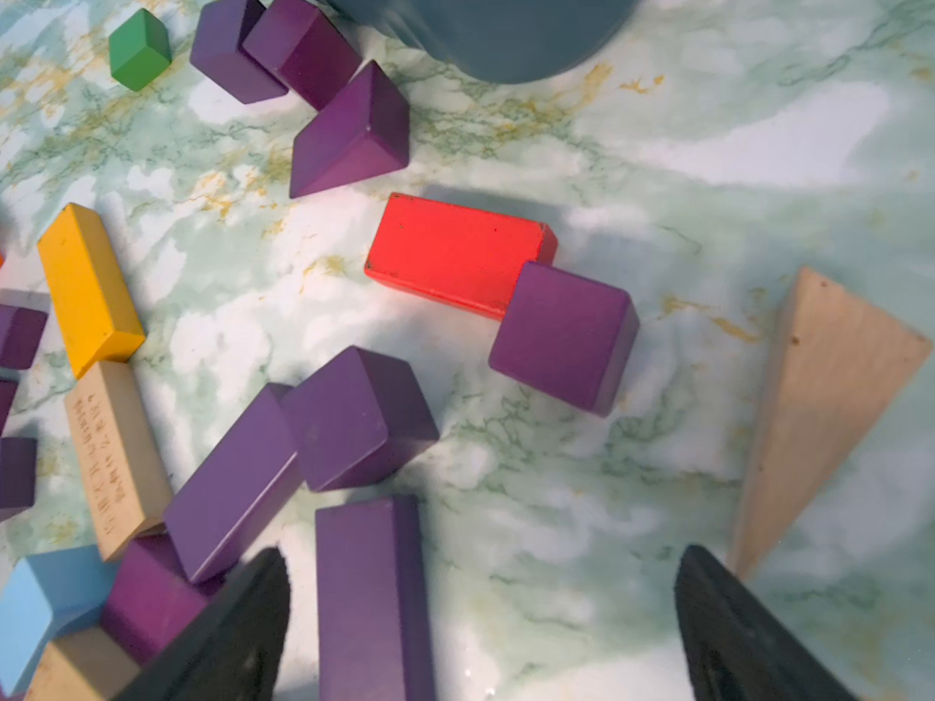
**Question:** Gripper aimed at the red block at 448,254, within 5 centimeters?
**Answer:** Yes

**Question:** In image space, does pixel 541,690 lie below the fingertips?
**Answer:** Yes

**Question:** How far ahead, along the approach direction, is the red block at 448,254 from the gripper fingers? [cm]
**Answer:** 8.4 centimeters

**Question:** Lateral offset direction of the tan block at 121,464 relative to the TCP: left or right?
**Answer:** Left

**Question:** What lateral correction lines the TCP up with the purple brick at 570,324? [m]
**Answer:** Right by 0.025 meters

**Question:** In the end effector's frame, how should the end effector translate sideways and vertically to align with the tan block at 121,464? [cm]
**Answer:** Left by 13.5 centimeters; down by 5.0 centimeters

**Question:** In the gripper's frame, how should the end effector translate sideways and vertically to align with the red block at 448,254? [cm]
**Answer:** Left by 0.7 centimeters; up by 2.8 centimeters

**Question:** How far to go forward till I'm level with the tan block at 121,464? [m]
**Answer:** 0.078 meters

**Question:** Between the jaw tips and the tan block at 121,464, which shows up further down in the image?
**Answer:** The jaw tips

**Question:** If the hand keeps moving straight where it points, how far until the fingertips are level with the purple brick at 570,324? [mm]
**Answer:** 45 millimeters

